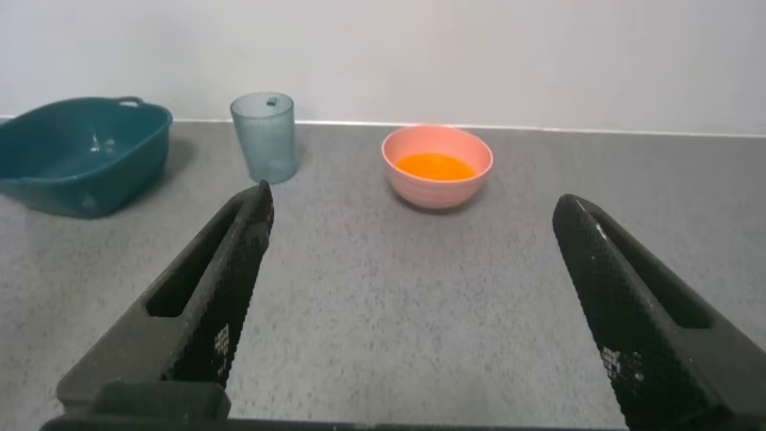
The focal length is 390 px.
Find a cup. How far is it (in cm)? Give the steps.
Position in the image: (263, 137)
Edge pixels: (240, 140), (294, 135)
Span in the image = √((294 - 240)² + (140 - 135)²) = 54 px
Actual span ≈ 7.3 cm
Distance from the camera = focal length · actual span / span in the image = 390 · 7.3 / 54 = 52.7 cm
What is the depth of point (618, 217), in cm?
53.2
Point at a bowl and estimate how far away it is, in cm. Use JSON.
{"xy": [436, 167], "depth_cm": 56.9}
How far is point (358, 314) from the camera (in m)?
0.400
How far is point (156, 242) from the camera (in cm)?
47.3
